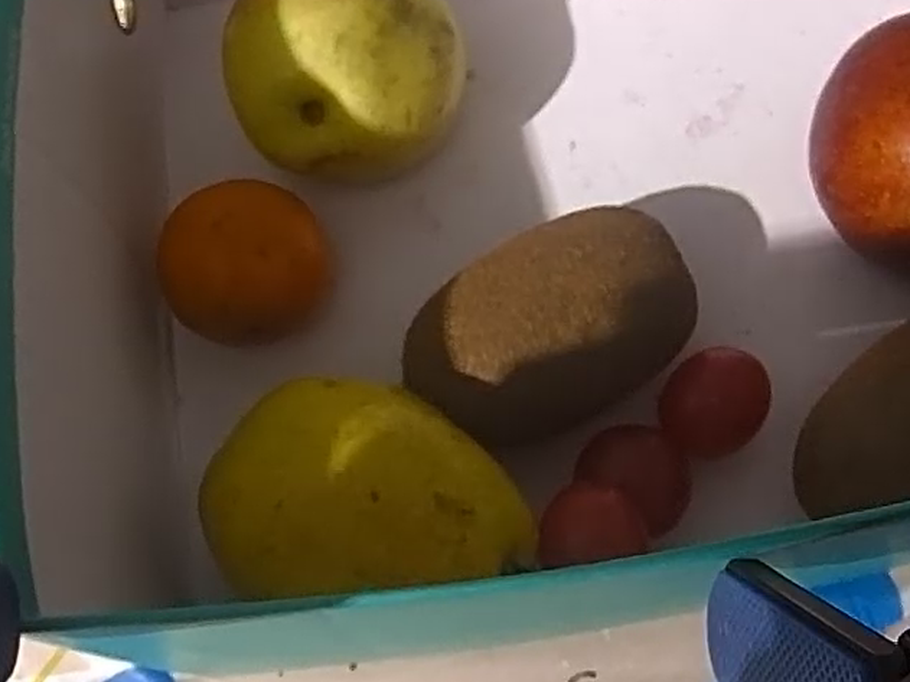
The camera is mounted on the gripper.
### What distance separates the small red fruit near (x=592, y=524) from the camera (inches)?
8.3 inches.

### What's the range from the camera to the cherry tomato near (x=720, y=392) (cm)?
23.6 centimetres.

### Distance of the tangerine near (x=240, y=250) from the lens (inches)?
9.8 inches.

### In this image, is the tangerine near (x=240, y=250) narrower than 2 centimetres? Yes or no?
No.

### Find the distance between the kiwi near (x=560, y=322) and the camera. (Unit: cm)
23.0 centimetres.

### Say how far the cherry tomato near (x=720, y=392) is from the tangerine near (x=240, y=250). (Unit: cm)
11.5 centimetres.

